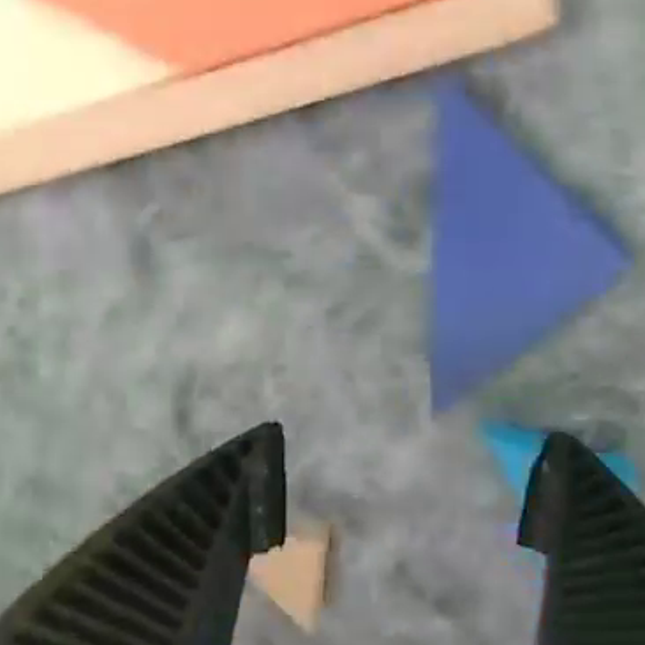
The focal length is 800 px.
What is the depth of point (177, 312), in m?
0.172
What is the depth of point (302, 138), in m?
0.148
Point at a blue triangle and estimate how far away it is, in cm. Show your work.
Pixel: (510, 256)
Endpoints: (434, 242), (623, 247)
Apparent span = √((623 - 434)² + (247 - 242)²) = 189 px
Actual span ≈ 3.4 cm
Distance = focal length · actual span / apparent span = 800 · 3.4 / 189 = 14.4 cm
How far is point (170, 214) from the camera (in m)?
0.160
